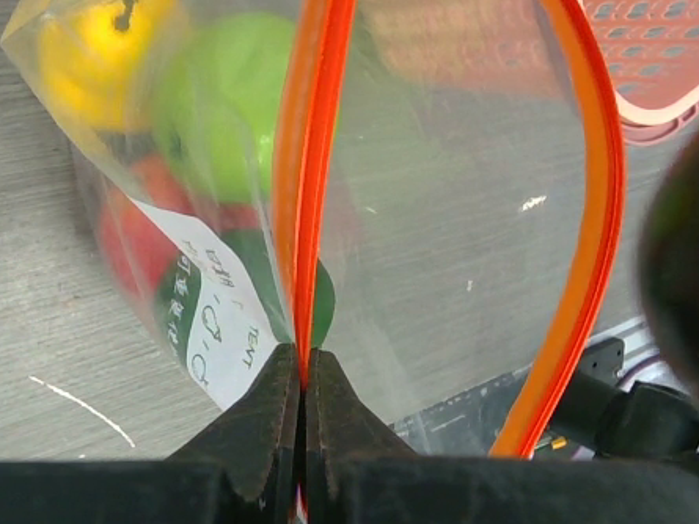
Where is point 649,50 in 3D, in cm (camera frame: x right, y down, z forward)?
(16.5, -11.6, 35.3)

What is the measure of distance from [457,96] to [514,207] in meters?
0.115

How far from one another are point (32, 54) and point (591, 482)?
0.913 feet

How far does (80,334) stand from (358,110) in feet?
0.726

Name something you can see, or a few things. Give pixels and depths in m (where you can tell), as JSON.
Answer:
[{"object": "red-orange zipper", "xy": [311, 145]}, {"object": "yellow fruit", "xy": [104, 44], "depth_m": 0.233}]

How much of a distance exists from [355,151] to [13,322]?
9.13 inches

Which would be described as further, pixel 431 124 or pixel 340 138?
pixel 431 124

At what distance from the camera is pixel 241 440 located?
8.6 cm

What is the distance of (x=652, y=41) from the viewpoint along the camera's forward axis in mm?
362

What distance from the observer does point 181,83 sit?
0.815 feet

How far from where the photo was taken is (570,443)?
2.001 ft

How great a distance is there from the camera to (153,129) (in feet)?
0.835

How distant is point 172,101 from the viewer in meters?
0.250

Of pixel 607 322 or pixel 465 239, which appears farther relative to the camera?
pixel 607 322

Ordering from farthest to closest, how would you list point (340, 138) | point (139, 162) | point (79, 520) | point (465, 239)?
point (465, 239), point (340, 138), point (139, 162), point (79, 520)

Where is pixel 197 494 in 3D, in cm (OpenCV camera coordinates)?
(-0.9, 1.4, 3.5)

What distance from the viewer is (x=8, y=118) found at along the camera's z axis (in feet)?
0.952

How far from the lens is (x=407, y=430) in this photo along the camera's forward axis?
0.504 m
